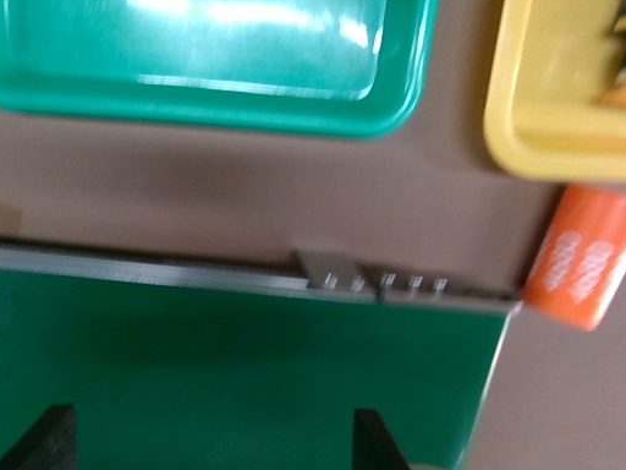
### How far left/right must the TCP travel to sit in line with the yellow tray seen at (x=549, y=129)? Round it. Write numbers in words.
right by twenty centimetres

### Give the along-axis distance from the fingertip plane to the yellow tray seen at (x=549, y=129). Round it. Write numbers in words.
fourteen centimetres

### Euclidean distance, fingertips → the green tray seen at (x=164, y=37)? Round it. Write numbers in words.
twenty-one centimetres

